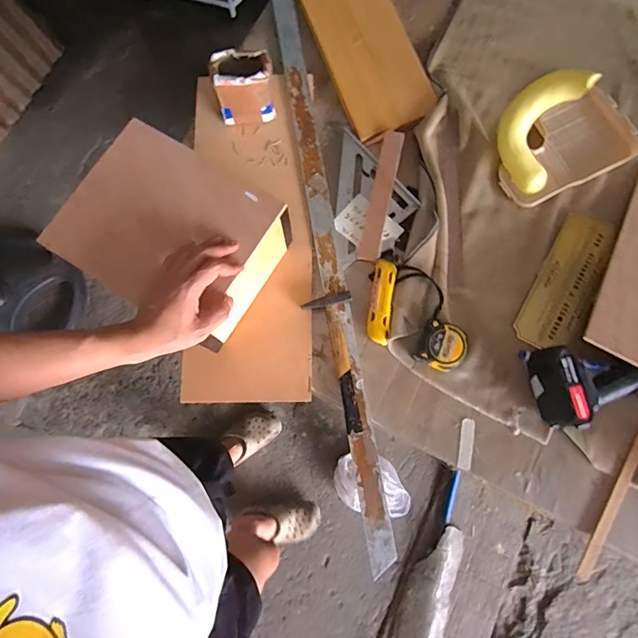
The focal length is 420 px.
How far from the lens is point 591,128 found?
70.1cm

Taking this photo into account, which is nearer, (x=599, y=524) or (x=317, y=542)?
(x=599, y=524)

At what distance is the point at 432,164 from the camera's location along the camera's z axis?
0.668 meters

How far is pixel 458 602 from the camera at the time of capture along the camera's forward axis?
1.251m

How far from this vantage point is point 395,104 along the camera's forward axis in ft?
2.297

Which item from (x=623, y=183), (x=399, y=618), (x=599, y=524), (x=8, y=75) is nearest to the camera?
(x=599, y=524)

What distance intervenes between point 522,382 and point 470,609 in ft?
3.253

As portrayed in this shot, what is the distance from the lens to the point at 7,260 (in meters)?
1.381

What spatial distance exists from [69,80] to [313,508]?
69.52 inches

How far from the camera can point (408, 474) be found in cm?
132.0

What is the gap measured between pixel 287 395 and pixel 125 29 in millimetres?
1741

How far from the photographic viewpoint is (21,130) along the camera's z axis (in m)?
1.551

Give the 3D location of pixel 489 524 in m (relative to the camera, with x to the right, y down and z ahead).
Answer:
(0.524, 0.632, 1.303)

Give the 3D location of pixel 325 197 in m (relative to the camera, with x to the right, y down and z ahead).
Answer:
(0.011, -0.196, 0.680)

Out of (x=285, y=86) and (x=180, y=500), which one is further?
(x=285, y=86)

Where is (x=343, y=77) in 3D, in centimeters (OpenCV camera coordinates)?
(4.2, -40.9, 71.7)

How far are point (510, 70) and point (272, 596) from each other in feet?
4.725

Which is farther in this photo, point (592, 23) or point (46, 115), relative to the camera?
point (46, 115)

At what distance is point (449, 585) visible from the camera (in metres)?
1.248

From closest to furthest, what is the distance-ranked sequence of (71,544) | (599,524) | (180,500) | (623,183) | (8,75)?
(71,544) → (180,500) → (599,524) → (623,183) → (8,75)

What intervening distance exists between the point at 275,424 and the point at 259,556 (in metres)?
0.579

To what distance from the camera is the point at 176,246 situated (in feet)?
1.732

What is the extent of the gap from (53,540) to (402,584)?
125.7cm
